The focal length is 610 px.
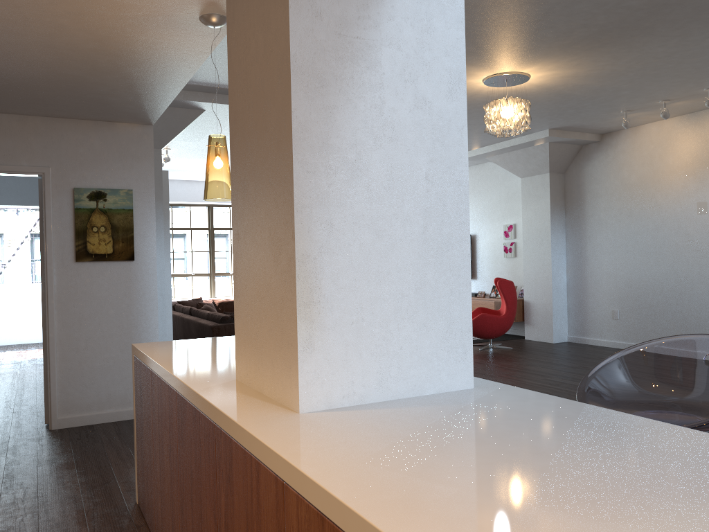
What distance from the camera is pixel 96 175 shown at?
16.7 feet

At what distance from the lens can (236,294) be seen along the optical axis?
2.18 meters

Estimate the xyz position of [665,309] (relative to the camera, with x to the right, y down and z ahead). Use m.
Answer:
(3.97, 0.55, 7.86)

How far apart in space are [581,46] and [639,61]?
0.78 metres

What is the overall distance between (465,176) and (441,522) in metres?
1.23

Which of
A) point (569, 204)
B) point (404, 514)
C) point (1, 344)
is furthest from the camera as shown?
point (1, 344)

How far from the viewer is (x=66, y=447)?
14.5 feet

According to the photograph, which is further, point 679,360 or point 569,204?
point 569,204

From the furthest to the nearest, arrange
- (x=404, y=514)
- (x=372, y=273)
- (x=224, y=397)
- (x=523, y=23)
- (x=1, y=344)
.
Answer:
(x=1, y=344), (x=523, y=23), (x=224, y=397), (x=372, y=273), (x=404, y=514)

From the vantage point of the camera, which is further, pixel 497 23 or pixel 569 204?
pixel 569 204

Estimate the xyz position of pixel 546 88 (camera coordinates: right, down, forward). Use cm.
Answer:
(195, -180, 622)

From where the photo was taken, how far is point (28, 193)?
288 inches

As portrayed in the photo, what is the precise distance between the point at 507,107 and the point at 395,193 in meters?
4.39

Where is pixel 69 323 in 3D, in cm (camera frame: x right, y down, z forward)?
(-231, 46, 498)

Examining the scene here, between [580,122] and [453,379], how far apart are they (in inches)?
267

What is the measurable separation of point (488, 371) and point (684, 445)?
18.9ft

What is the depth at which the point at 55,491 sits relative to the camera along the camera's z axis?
3.53 m

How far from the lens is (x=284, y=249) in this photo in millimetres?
1751

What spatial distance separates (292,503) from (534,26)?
14.0 ft

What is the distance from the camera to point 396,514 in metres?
0.99

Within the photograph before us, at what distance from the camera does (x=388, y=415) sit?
1640 millimetres

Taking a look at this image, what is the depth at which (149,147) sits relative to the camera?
5.27m

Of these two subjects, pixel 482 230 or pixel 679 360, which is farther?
pixel 482 230
